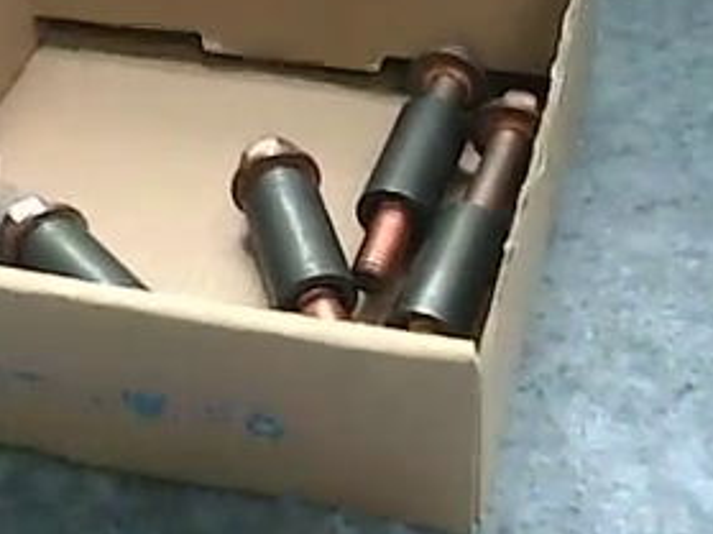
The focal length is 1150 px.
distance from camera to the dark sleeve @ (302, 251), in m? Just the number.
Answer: 0.243
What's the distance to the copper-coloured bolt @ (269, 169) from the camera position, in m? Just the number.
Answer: 0.261
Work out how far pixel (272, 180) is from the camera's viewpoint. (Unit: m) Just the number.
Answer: 0.260
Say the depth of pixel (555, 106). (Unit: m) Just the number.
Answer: 0.226
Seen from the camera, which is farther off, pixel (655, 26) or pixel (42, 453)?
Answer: pixel (655, 26)
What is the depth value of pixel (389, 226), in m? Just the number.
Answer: 0.257
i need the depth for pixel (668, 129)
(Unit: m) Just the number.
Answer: 0.291
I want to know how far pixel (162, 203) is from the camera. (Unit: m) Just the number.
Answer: 0.280
